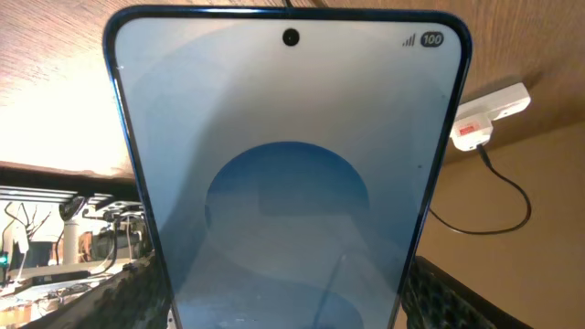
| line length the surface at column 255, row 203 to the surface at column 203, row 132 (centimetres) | 2.4 |
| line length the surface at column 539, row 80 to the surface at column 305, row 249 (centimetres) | 48.8 |
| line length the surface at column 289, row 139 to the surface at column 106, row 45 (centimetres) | 4.4 |
